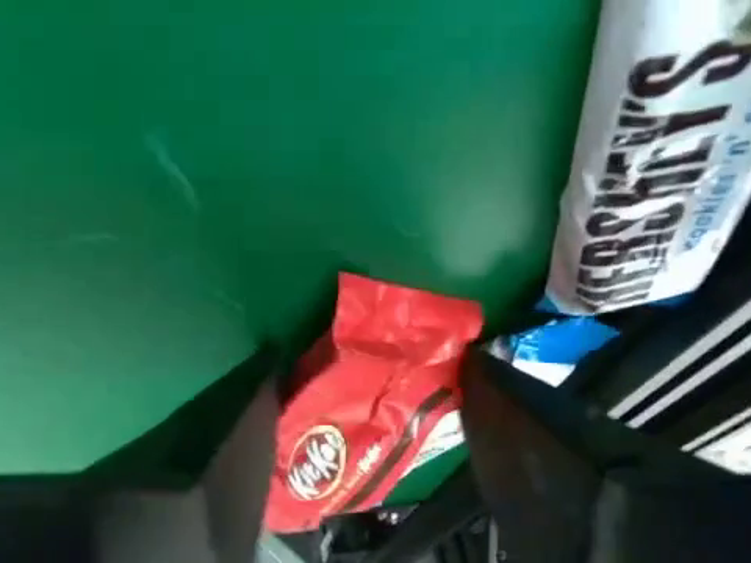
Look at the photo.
Q1. If you swept your eyes up from the bottom edge of the picture, which of the blue-and-white bar at column 671, row 164 or the red candy at column 376, row 398 would you come to first?
A1. the red candy

Q2. After rotating the image a quarter turn to the left, would the red candy at column 376, row 398 sit below or above the blue-and-white bar at column 671, row 164?
A2. below

Q3. Suppose the blue-and-white bar at column 671, row 164 and a cup placed at the exact middle of the image trade positions. Which way does the cup travel, left or right?
A3. right

